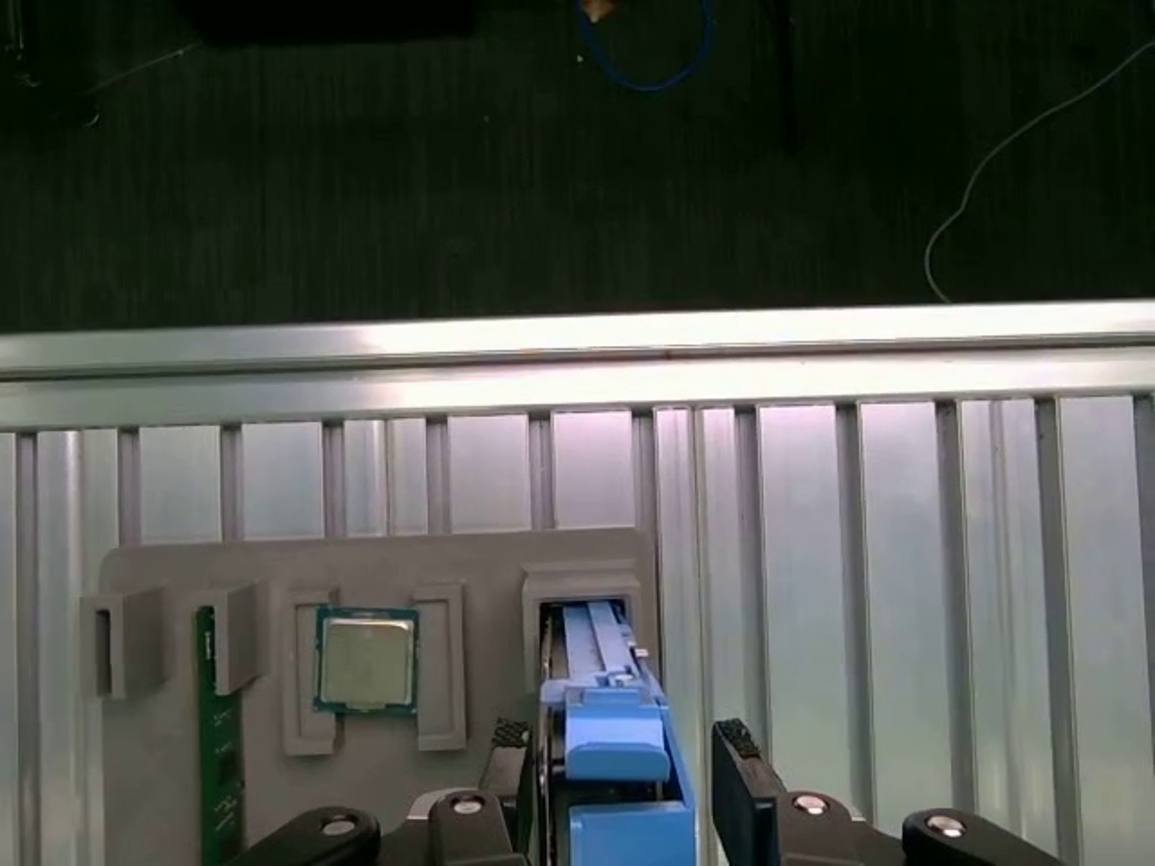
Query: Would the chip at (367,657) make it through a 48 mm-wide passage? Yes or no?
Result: Yes.
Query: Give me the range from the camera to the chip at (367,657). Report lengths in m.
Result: 0.251 m.
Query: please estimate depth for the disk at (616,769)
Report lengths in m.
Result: The disk at (616,769) sits about 0.115 m away.
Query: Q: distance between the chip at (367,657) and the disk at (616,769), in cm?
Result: I get 16.0 cm.
